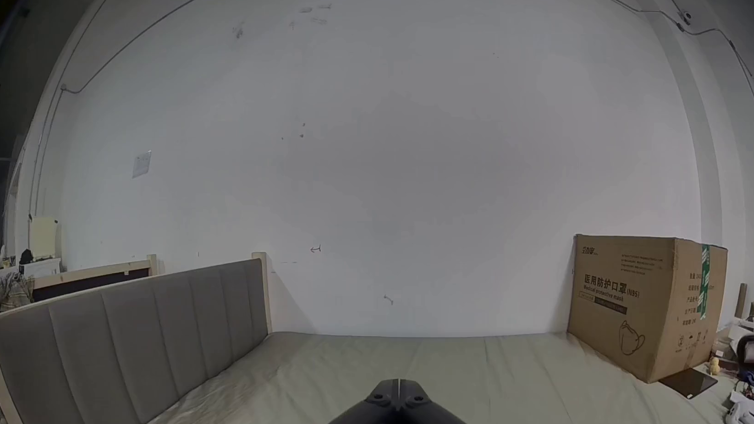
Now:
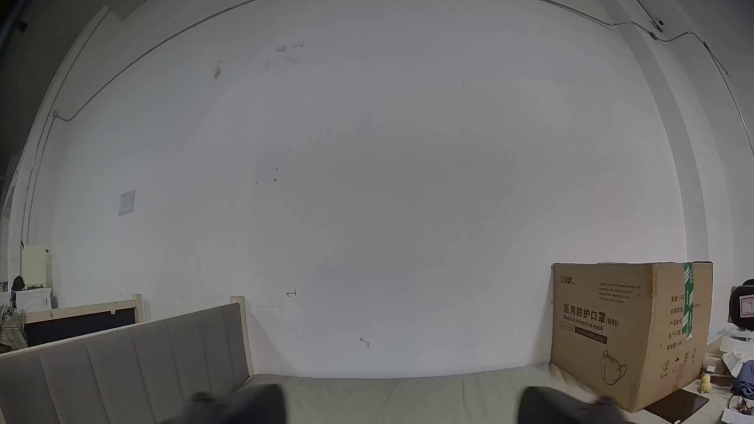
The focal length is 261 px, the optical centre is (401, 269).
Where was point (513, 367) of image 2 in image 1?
[533, 333]
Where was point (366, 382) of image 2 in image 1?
[389, 341]
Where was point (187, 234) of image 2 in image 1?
[206, 191]
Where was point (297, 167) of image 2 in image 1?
[325, 124]
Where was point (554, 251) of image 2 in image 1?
[577, 222]
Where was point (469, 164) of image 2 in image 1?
[499, 130]
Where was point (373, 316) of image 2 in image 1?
[398, 274]
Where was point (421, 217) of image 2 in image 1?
[450, 177]
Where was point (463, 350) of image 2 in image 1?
[485, 313]
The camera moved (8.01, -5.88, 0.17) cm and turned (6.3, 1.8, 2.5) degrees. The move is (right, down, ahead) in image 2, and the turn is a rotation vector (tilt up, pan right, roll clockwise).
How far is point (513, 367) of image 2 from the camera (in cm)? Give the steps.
Same point in image 1: (533, 333)
Lens distortion: too large to triangulate
Depth by eye: about 112.6 cm
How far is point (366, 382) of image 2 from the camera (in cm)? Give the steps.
Same point in image 1: (389, 341)
Lens distortion: too large to triangulate
Depth by eye: about 105.2 cm
